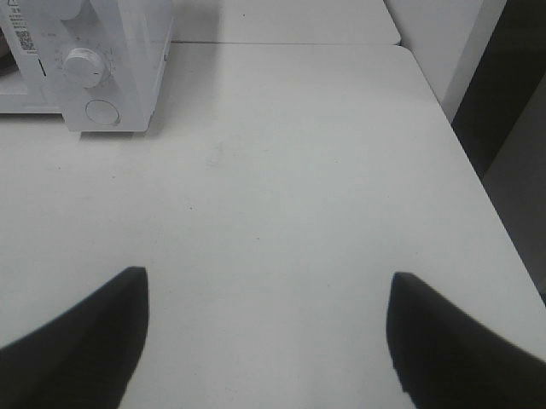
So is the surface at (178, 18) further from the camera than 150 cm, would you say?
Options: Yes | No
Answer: No
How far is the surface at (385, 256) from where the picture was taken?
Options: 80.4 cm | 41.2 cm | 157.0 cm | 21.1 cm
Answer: 41.2 cm
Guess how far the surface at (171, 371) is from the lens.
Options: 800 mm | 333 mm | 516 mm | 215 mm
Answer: 333 mm
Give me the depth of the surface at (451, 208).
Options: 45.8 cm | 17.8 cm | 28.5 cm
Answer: 45.8 cm
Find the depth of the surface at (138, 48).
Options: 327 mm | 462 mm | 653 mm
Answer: 462 mm
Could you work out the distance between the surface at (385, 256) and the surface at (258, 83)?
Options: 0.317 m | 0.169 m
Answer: 0.317 m
